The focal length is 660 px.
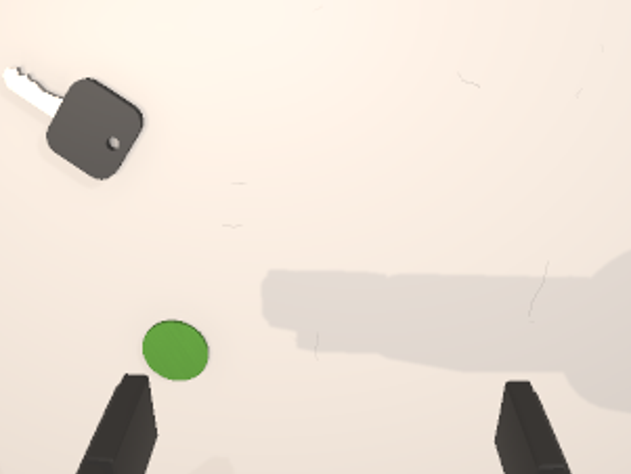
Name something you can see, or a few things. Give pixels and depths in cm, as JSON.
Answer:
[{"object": "key", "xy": [84, 122], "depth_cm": 18.3}, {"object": "coin", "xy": [175, 351], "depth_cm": 21.1}]

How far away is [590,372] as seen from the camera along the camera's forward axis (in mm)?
212

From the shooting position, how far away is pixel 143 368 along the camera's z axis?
0.216 meters

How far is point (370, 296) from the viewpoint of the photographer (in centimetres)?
20.4

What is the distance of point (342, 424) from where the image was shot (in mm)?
222

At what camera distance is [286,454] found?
0.228 metres

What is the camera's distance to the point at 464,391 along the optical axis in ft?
0.708

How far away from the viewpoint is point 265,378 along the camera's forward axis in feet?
0.709

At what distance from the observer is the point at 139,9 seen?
0.572ft
